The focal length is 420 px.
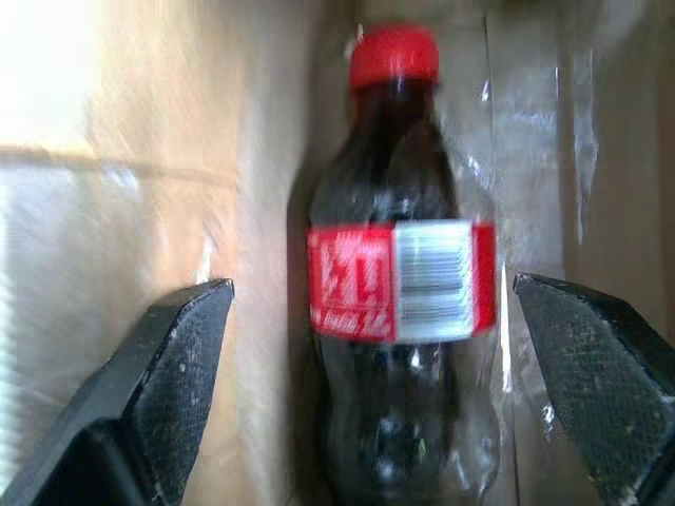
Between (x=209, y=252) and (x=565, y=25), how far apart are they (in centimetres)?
15.4

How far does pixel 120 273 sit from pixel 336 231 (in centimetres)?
5.1

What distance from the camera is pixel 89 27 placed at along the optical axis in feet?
0.247

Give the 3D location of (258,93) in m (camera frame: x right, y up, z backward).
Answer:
(-0.022, 0.048, -0.124)

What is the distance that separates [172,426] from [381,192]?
6.9cm

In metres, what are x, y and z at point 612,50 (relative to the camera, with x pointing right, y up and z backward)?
(0.101, 0.074, -0.149)

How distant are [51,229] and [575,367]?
10.0cm

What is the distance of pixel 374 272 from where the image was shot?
0.364 feet

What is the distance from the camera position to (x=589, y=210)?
15.0cm

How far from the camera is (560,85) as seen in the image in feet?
0.501

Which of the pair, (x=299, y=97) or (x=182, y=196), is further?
(x=299, y=97)

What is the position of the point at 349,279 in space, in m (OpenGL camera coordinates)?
(0.005, -0.007, -0.113)

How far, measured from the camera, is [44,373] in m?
0.071

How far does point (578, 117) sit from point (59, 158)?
0.533 feet

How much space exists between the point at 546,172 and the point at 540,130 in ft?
0.053

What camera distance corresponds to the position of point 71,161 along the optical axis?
7.3cm

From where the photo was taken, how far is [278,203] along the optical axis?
13.3 centimetres

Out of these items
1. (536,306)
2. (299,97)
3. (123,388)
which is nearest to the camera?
(123,388)

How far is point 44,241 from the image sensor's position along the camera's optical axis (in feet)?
0.232

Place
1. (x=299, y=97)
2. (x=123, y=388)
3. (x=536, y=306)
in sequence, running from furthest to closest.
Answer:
(x=299, y=97), (x=536, y=306), (x=123, y=388)

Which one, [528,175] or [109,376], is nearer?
[109,376]

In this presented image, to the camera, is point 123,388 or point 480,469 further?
point 480,469

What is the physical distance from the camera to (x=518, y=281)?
10.9 cm
